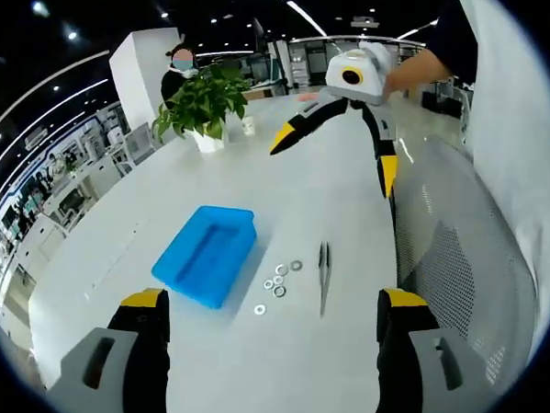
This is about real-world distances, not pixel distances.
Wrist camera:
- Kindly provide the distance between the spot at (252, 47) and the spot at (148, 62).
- The distance is about 335.9 centimeters.
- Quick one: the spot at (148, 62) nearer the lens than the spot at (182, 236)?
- No
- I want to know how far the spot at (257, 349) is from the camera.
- Approximately 19.6 centimeters.
